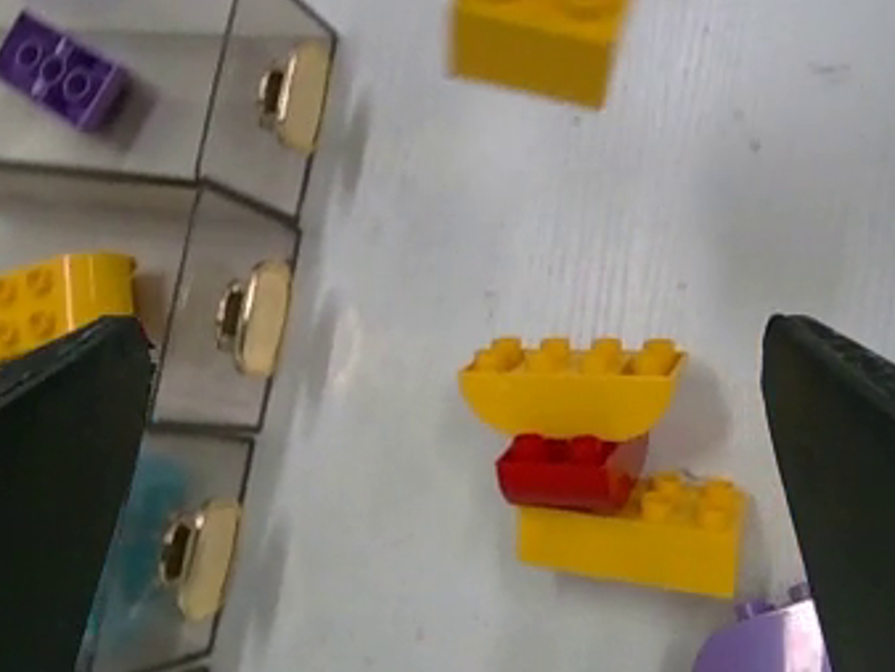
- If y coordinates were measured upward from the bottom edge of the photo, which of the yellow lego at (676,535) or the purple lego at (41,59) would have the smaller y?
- the yellow lego
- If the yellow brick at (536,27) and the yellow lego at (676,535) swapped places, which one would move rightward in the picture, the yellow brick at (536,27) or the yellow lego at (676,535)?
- the yellow brick
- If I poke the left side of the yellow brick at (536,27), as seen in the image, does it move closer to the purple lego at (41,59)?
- no
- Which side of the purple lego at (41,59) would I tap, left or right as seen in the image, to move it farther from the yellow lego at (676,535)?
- right
